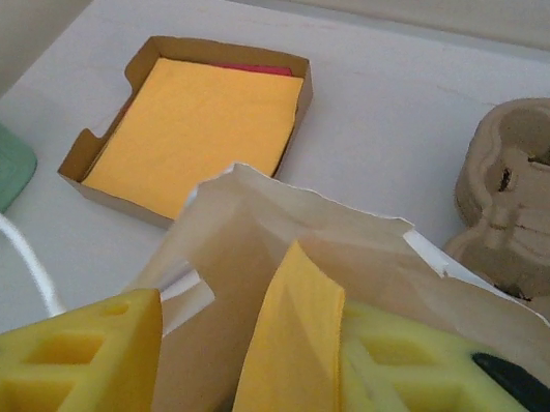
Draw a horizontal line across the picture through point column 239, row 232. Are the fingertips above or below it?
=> In the picture, the fingertips are below point column 239, row 232.
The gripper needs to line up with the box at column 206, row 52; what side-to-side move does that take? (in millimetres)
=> Should be 30 mm to the left.
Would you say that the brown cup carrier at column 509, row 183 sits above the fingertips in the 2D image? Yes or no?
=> Yes.
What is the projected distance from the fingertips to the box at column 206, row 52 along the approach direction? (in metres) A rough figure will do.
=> 0.42 m in the pointing direction.
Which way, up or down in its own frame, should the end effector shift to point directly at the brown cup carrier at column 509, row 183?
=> In the tool frame, pointing straight at the brown cup carrier at column 509, row 183 requires the gripper to move down.
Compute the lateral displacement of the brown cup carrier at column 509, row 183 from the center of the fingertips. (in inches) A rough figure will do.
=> 9 in to the right to line up with the brown cup carrier at column 509, row 183.
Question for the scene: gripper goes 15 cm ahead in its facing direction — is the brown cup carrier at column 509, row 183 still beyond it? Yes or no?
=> Yes.
